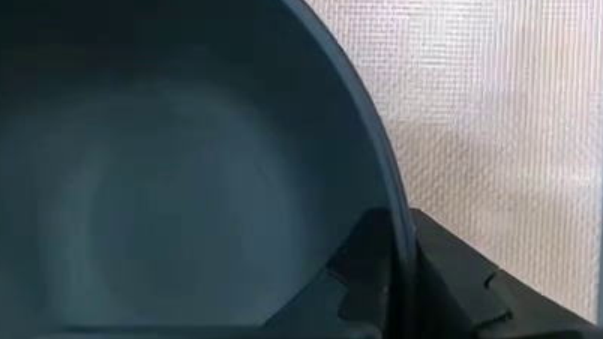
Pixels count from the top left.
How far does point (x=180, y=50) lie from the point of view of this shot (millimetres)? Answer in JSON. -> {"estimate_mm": 133}
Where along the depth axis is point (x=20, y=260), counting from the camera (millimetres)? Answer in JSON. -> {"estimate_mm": 153}
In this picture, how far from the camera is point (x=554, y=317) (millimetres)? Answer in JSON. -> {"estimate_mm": 58}
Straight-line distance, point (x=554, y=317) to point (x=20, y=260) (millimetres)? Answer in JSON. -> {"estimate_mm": 148}
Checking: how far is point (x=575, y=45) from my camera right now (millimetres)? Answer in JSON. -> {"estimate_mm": 145}
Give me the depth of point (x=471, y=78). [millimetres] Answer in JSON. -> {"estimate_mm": 151}
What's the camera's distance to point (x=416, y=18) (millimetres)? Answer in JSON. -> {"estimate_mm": 154}
